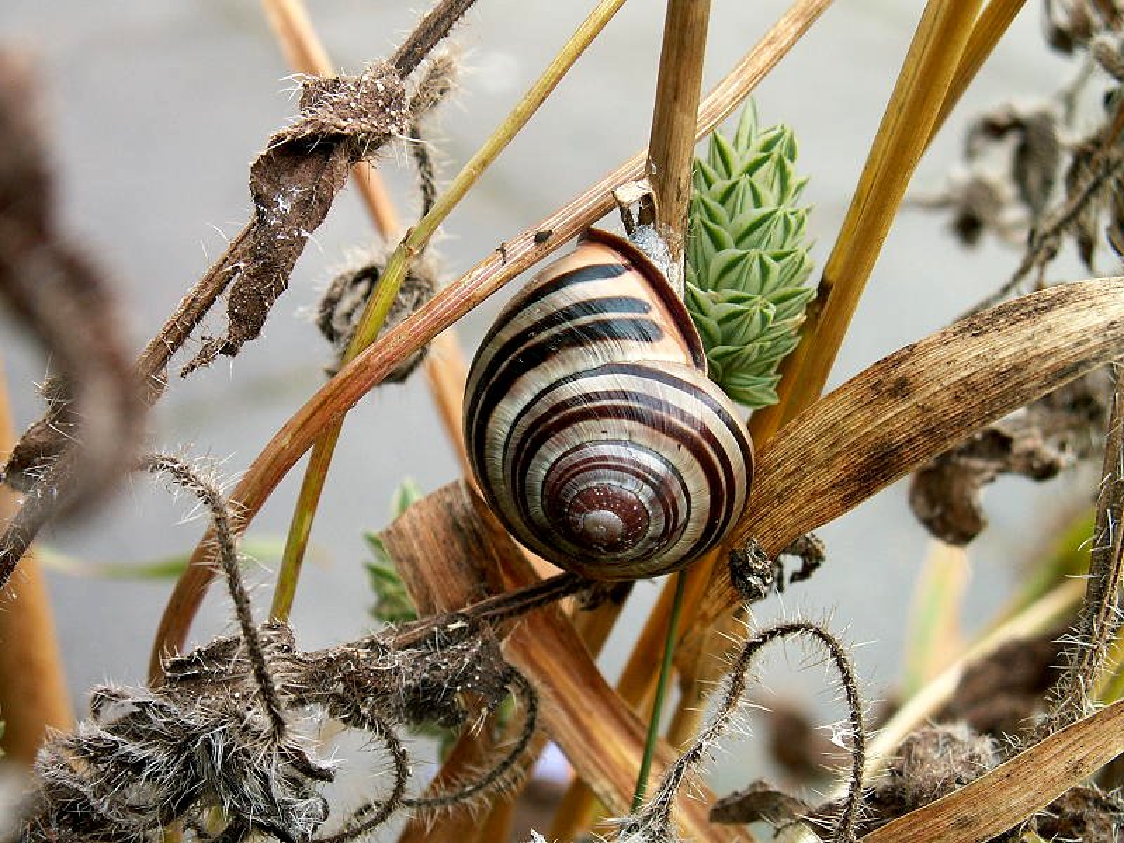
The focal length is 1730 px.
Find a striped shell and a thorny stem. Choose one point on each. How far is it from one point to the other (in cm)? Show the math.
Striped shell: at (603, 420), depth ~ 11.6 cm
Thorny stem: at (229, 572), depth ~ 10.5 cm
Difference in the image plane ~ 2.5 cm
Depth difference = 11.6 - 10.5 = 1.1 cm
Distance = sqrt(difference in the image plane**2 + depth difference**2) = sqrt(2.5**2 + 1.1**2) = 2.7 cm
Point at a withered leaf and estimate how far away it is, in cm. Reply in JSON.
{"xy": [304, 188], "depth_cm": 11.0}
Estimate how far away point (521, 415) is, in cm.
11.7
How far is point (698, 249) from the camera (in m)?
0.121
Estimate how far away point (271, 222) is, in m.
0.109
